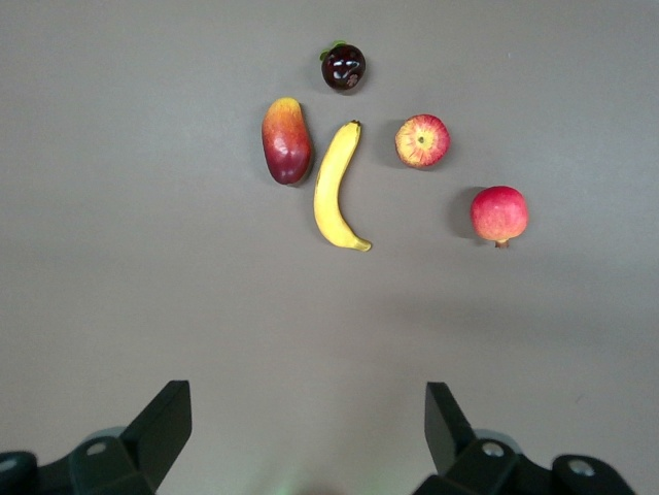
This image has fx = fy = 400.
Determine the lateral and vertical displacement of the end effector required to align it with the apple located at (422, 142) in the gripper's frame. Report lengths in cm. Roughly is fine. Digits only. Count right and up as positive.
[13, 17]
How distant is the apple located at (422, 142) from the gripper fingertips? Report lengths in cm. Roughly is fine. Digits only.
44
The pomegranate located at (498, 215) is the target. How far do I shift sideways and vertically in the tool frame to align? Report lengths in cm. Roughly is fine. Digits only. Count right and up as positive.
[23, 8]
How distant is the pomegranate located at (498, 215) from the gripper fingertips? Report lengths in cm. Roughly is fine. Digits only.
45
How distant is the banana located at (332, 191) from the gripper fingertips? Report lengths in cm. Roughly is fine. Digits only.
44
